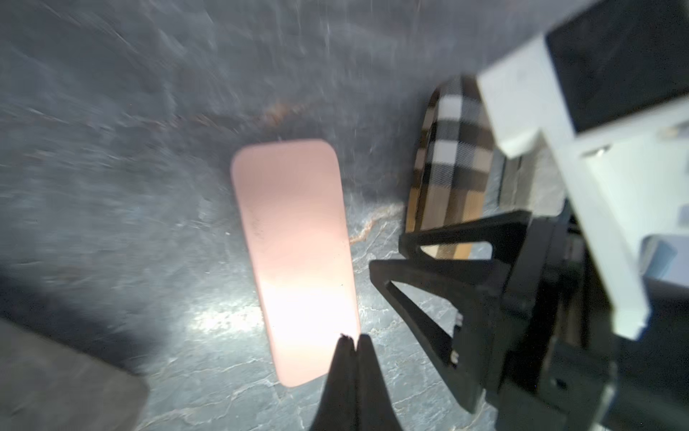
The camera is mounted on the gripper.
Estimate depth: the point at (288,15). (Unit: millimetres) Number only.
170
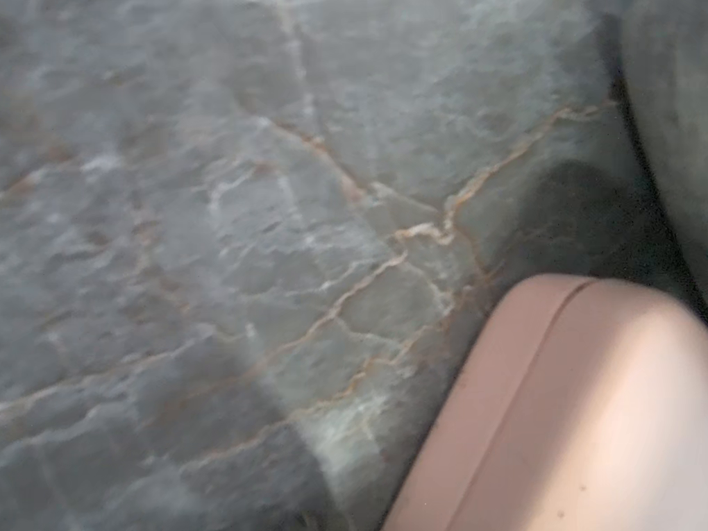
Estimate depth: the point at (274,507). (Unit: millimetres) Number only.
92
